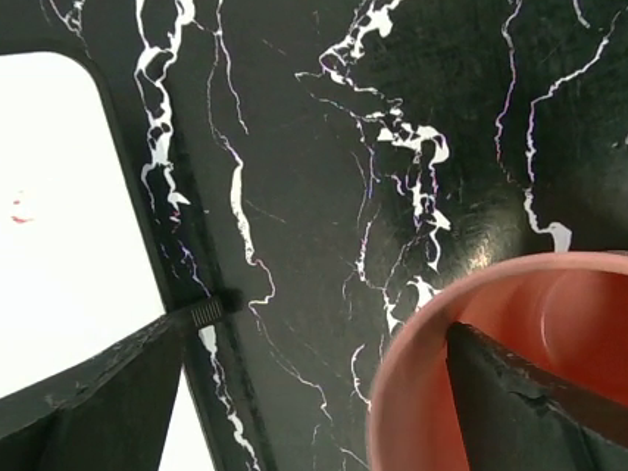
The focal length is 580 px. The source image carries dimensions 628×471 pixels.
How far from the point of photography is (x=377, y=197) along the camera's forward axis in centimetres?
25.2

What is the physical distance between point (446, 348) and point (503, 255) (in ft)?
0.269

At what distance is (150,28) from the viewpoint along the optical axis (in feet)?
0.949

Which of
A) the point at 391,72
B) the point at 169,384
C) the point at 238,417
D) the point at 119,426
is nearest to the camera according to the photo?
the point at 119,426

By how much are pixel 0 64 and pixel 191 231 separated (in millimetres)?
113

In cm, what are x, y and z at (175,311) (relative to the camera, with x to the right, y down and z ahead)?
(-6.6, 3.6, 27.3)

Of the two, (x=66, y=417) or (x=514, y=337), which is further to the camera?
(x=514, y=337)

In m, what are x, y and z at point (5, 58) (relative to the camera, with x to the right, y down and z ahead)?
(-0.136, -0.078, 0.256)

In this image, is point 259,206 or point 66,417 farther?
point 259,206

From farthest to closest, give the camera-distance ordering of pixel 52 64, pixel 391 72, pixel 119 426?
pixel 52 64
pixel 391 72
pixel 119 426

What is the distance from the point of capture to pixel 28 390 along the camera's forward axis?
96 millimetres

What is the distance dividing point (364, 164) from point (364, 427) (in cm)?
12.5

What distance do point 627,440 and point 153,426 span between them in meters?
0.097

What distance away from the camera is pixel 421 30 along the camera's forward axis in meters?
0.234

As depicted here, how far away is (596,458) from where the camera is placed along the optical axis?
7.2 cm

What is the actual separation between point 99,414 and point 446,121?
182 millimetres

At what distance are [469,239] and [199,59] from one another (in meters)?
0.153

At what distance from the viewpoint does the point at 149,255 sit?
0.914 feet

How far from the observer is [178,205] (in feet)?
0.978

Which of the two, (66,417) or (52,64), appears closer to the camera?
(66,417)

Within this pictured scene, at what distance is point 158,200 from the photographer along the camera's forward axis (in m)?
0.303

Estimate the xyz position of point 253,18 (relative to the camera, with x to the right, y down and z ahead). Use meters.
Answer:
(-0.027, -0.098, 0.265)

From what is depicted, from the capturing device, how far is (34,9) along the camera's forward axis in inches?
12.59
